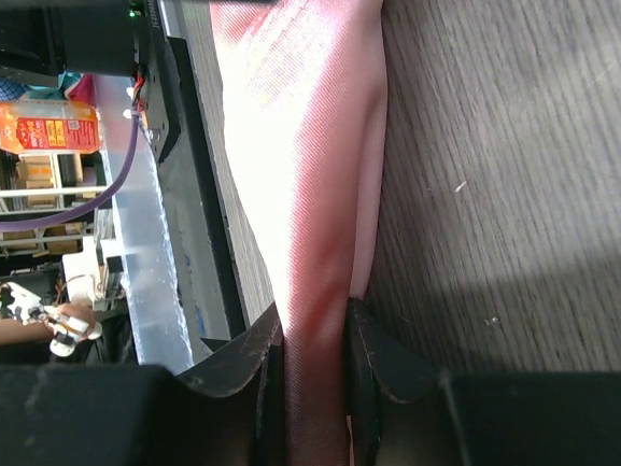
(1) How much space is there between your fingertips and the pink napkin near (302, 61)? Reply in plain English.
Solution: The pink napkin near (302, 61) sits 0.08 metres from the gripper's fingertips.
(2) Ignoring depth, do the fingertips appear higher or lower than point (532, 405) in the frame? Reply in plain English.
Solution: In the frame, the fingertips appear higher than point (532, 405).
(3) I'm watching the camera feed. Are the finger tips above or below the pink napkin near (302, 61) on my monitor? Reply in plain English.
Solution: The finger tips appear below the pink napkin near (302, 61) in the picture.
